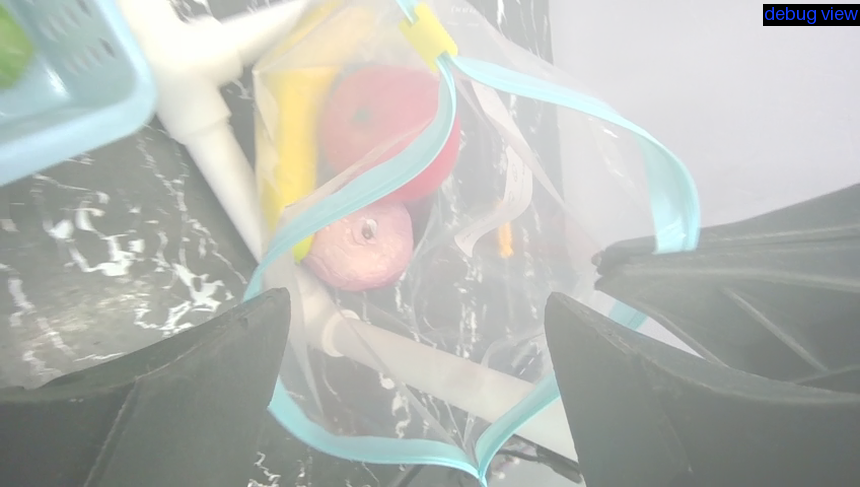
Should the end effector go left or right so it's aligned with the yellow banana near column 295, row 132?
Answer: left
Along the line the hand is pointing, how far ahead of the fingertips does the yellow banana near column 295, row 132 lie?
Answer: approximately 119 mm
